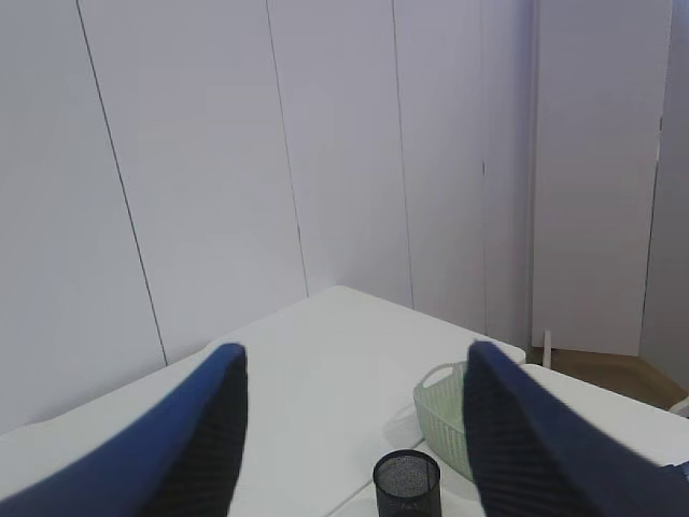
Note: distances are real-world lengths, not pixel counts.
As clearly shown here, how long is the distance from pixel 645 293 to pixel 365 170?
119.6cm

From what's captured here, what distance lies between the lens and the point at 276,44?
47.62 inches

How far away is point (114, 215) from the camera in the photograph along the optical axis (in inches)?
41.69

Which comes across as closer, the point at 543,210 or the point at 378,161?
the point at 378,161

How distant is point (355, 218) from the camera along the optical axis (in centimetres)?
148.0

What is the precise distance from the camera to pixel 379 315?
1.280 meters

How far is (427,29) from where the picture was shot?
150.7 centimetres

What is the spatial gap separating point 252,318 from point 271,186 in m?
0.331

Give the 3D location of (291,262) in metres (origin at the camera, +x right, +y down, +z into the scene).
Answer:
(-0.140, 0.056, 1.365)

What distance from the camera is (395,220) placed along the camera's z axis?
158.8cm

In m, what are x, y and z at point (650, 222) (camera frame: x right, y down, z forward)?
(1.052, -0.062, 1.843)

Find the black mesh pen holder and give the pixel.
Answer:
(408,486)

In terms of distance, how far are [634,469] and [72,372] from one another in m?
1.178

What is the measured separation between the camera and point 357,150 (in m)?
1.434

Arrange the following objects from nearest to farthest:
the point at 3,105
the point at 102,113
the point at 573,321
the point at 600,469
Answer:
the point at 600,469, the point at 3,105, the point at 102,113, the point at 573,321

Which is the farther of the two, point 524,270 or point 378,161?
point 524,270

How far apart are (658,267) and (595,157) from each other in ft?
1.464

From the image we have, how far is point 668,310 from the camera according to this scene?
1.888 metres
